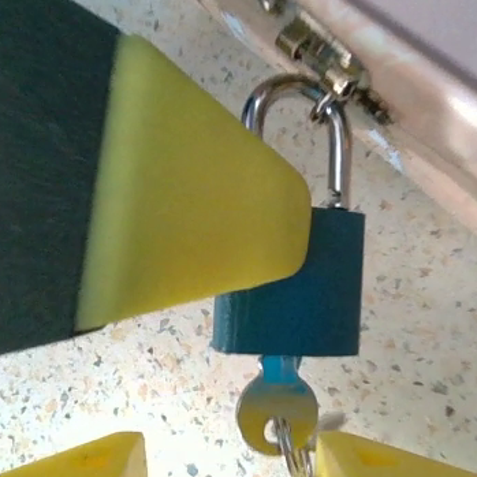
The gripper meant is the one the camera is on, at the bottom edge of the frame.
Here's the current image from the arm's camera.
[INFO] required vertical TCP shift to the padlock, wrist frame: Up 19 millimetres
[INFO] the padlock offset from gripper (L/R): Right 14 millimetres
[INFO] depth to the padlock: 99 millimetres
